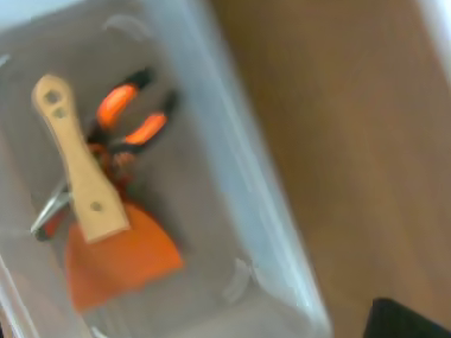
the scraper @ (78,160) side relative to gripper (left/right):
left
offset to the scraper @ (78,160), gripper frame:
left by 0.082 m, down by 0.046 m, forward by 0.216 m
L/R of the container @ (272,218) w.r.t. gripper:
right
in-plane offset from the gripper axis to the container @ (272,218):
right by 0.089 m, down by 0.122 m
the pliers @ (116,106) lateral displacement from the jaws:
left by 0.058 m
